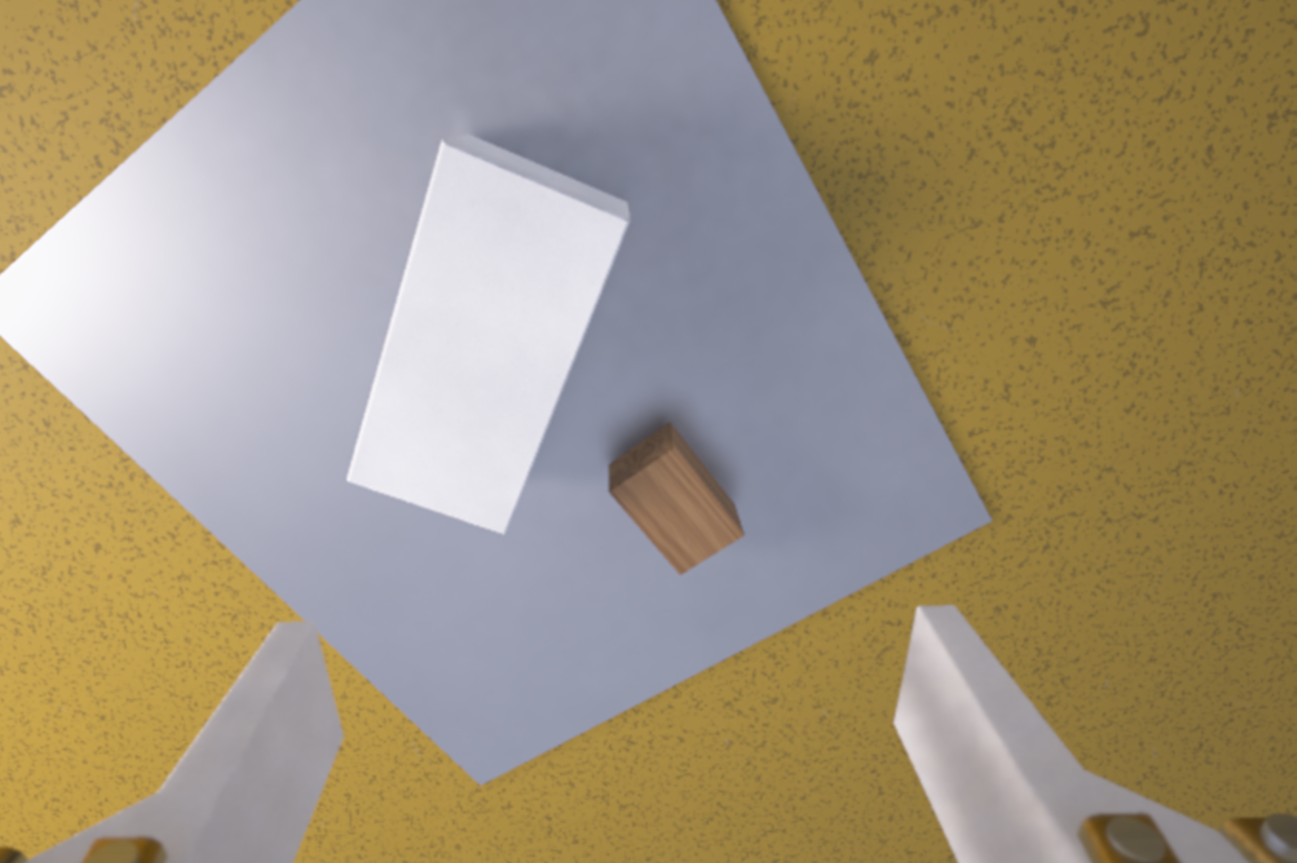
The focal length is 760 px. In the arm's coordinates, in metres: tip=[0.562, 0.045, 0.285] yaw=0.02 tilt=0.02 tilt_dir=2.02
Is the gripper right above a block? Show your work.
Block: pixel (675, 499)
Where the gripper would land: (612, 329)
Offset right in the image ≈ 0.023 m
Offset up in the image ≈ -0.059 m
Image right, in the arm's axes = (cos(yaw), sin(yaw)) = (cos(0.02), sin(0.02)) = (1.000, 0.020)
Image up, in the arm's axes = (-sin(yaw), cos(yaw)) = (-0.020, 1.000)
Move = offset right × image right + offset up × image up = 0.023 × (1.000, 0.020) + (-0.059) × (-0.020, 1.000) = (0.024, -0.059) m
Goal = tip + move = (0.562, 0.045) + (0.024, -0.059) = (0.586, -0.014) m
Distance to move = √(0.024² + (-0.059)²) = 0.064 m
Lined up (within 0.02 m)? 0.064 ≥ 0.02, so no
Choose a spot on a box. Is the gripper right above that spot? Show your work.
Box: pixel (484, 331)
Where the gripper would land: (612, 329)
Offset right in the image ≈ -0.041 m
Offset up in the image ≈ 0.013 m
Image right, in the arm's axes = (cos(yaw), sin(yaw)) = (cos(0.02), sin(0.02)) = (1.000, 0.020)
Image up, in the arm's axes = (-sin(yaw), cos(yaw)) = (-0.020, 1.000)
Move = offset right × image right + offset up × image up = -0.041 × (1.000, 0.020) + 0.013 × (-0.020, 1.000) = (-0.041, 0.012) m
Goal = tip + move = (0.562, 0.045) + (-0.041, 0.012) = (0.521, 0.057) m
Distance to move = √((-0.041)² + 0.012²) = 0.043 m
Lined up (within 0.02 m)? 0.043 ≥ 0.02, so no
